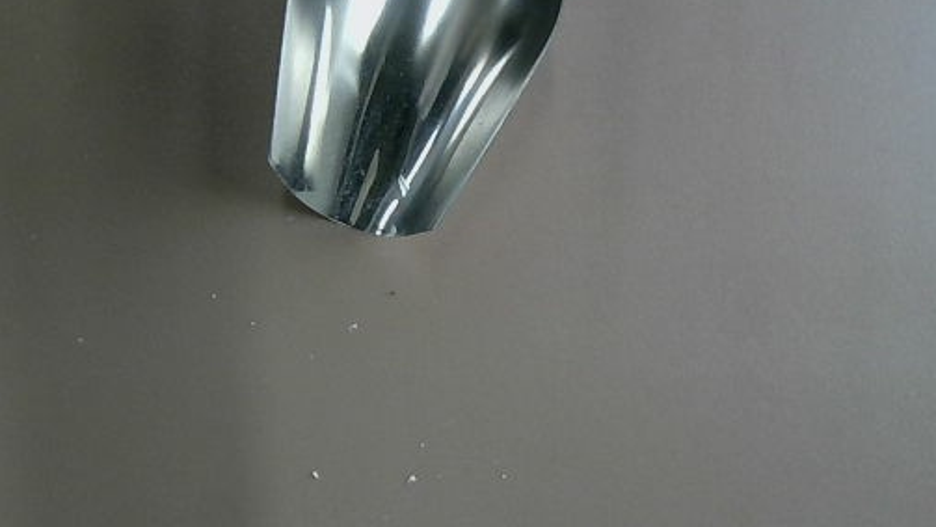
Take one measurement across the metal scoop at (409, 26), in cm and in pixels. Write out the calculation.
Physical size ~ 9.5 cm
Edge pixels: (287, 10), (545, 44)
Apparent size = sqrt((545 - 287)**2 + (44 - 10)**2) = 260 px
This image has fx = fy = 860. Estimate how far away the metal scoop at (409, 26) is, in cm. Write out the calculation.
Distance from the camera = focal length * physical size / apparent size = 860 * 9.5 / 260 = 31.4 cm
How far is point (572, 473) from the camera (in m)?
0.36
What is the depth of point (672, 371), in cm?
36.8
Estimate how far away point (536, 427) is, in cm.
36.3
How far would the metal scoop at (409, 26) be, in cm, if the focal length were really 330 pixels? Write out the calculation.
Distance from the camera = focal length * physical size / apparent size = 330 * 9.5 / 260 = 12.1 cm
